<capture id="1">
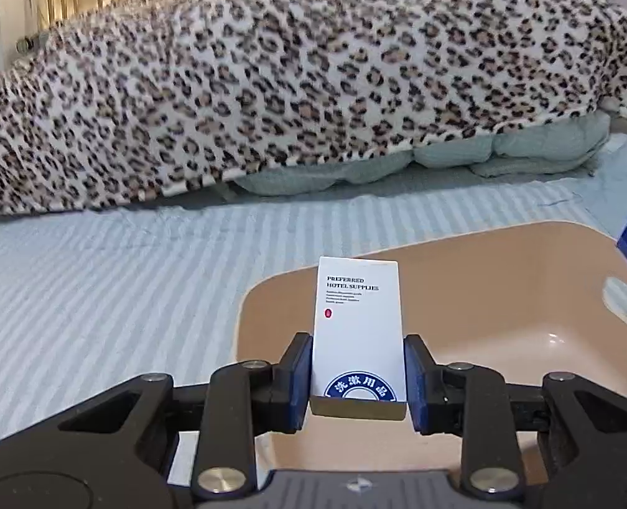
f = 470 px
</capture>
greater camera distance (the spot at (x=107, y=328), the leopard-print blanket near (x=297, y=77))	The leopard-print blanket near (x=297, y=77).
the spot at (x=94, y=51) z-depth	0.718 m.
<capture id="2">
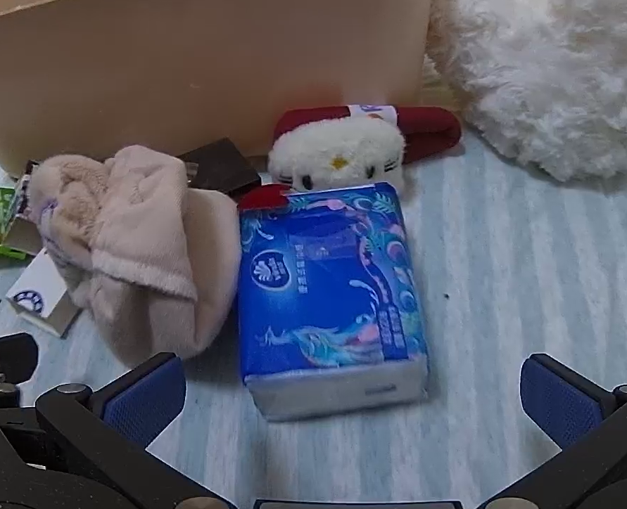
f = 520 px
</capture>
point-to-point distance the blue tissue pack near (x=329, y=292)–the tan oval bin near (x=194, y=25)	0.137 m.
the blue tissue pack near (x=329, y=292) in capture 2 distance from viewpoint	0.199 m.
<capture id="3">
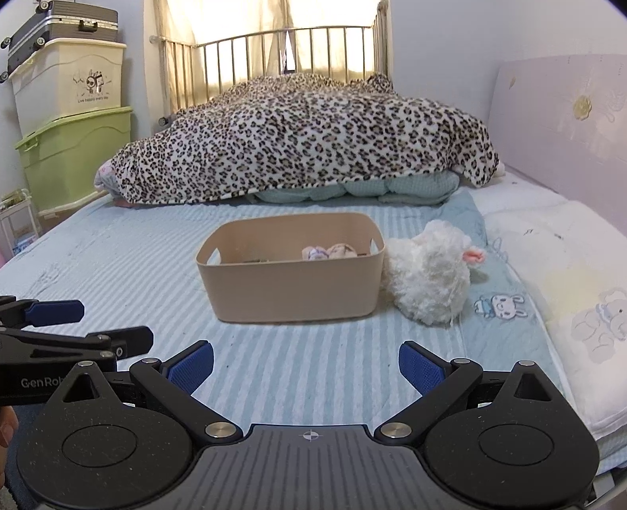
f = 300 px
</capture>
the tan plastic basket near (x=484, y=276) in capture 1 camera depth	0.378 m.
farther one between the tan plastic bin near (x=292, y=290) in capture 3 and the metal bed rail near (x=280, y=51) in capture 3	The metal bed rail.
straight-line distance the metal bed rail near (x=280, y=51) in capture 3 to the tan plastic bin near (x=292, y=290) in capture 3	2.125 m.
